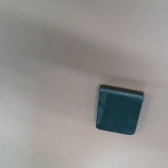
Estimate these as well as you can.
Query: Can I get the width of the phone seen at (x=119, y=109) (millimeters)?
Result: 70 mm
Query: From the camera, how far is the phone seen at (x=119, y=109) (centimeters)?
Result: 33.3 cm
